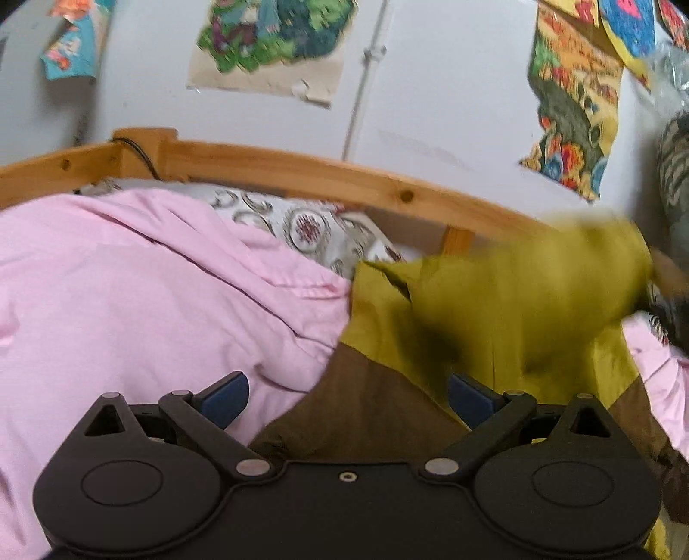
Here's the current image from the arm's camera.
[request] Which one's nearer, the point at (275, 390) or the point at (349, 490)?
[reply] The closer one is the point at (349, 490).
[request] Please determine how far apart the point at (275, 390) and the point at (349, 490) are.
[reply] 21.9 cm or so.
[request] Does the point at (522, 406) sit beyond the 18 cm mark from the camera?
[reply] no
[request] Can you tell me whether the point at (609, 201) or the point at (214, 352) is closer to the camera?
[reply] The point at (214, 352), I think.
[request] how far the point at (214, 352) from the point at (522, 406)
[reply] They're about 18.4 cm apart.
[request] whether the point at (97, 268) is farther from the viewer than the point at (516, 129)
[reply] no
